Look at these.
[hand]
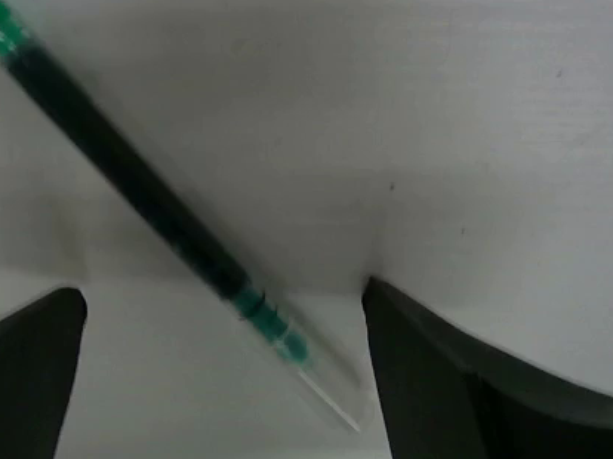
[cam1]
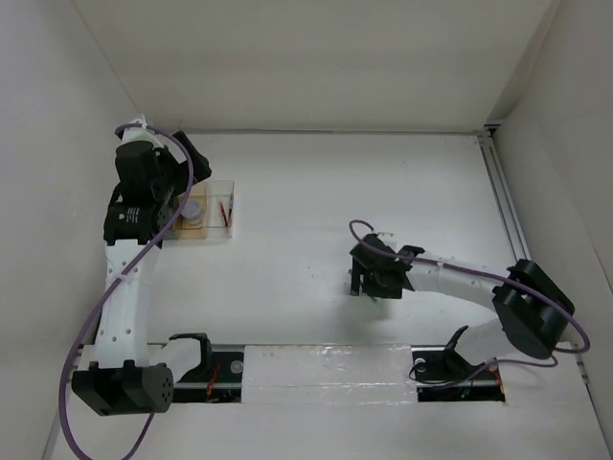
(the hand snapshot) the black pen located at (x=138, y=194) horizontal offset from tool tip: left: 19 mm
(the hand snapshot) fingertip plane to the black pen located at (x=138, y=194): 12 mm
